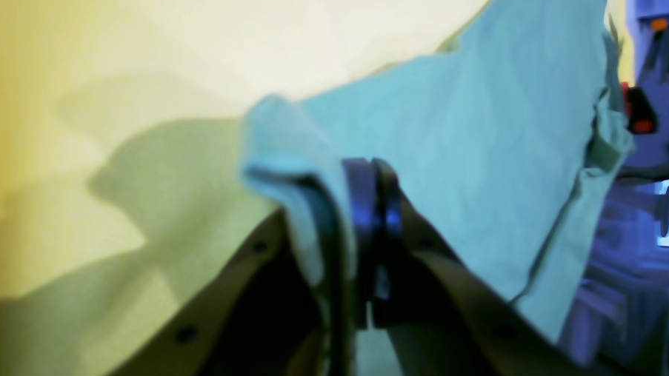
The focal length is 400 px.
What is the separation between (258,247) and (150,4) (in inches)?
3.34

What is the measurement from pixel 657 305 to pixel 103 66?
8.601 feet

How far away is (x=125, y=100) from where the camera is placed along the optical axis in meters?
0.12

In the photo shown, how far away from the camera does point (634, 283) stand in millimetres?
2095

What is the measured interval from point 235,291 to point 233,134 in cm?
8.1

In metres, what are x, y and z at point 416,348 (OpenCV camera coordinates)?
(0.018, 0.035, 0.085)

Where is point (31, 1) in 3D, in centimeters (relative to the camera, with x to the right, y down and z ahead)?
(-7.6, -4.7, 10.6)

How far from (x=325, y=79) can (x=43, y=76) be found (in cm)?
10.0

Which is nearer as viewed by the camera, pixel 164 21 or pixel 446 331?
pixel 446 331

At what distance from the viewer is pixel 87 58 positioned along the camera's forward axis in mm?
115

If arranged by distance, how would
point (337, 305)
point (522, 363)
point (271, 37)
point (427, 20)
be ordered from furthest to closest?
1. point (427, 20)
2. point (271, 37)
3. point (337, 305)
4. point (522, 363)

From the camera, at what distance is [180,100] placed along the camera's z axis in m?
0.13

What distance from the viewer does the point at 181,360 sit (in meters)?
0.06

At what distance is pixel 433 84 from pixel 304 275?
6.31 inches

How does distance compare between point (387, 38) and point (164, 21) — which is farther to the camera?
point (387, 38)

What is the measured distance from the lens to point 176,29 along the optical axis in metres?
0.13

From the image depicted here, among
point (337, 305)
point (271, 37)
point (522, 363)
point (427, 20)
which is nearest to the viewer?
point (522, 363)

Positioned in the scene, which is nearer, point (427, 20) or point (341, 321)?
point (341, 321)

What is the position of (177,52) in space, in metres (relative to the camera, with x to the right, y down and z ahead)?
(-0.049, -0.043, 0.131)

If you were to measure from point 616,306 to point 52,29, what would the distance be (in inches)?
95.14

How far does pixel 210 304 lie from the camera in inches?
2.85

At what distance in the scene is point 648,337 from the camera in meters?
1.97

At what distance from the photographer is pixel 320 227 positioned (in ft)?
0.33
